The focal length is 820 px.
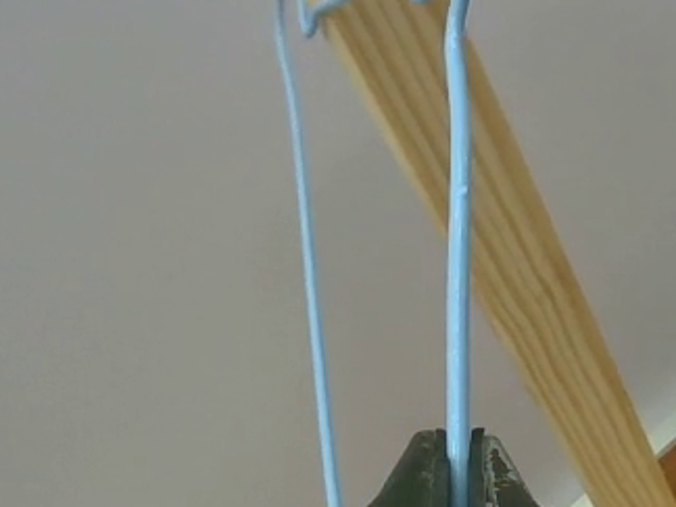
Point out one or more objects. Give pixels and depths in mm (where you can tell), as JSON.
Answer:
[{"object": "bare blue wire hanger", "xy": [457, 155]}, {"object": "wooden rack", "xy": [558, 320], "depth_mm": 400}]

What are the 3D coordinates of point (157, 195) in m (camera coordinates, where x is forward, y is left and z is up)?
(0.459, 0.093, 0.029)

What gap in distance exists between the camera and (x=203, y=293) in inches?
19.29

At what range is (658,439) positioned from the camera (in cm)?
69.3

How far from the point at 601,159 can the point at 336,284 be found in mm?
212

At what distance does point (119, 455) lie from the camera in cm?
50.4

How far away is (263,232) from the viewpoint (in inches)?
19.35

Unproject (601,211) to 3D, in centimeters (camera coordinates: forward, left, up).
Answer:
(59.1, -19.4, 3.1)

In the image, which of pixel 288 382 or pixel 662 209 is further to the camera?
pixel 662 209

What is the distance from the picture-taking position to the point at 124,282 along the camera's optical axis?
469 mm

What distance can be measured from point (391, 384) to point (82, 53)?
0.28 m

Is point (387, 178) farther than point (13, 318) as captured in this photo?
Yes

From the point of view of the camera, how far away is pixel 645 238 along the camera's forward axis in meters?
0.62

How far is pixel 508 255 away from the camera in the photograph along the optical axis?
37.3 centimetres

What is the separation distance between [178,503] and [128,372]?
103 millimetres

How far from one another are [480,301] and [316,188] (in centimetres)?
14.9

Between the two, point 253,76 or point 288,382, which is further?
point 288,382

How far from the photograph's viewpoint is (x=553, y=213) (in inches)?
22.52
